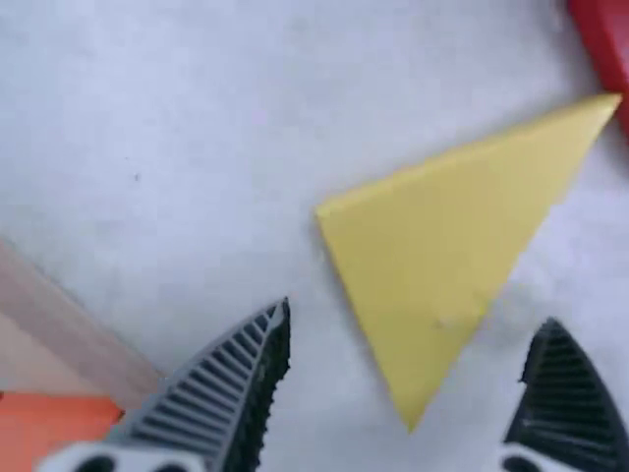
Seen from the camera, the red triangle at 601,44 lies at a depth of nine centimetres.
Seen from the camera, the point at 39,40 lies at a depth of ten centimetres.
Seen from the camera, the point at 44,38 lies at a depth of ten centimetres.
Seen from the camera, the point at 531,406 lies at a depth of nine centimetres.
Seen from the camera, the point at 450,193 lies at a depth of ten centimetres.
Seen from the camera, the point at 562,303 lies at a depth of twelve centimetres.
The depth of the point at 471,278 is eleven centimetres.
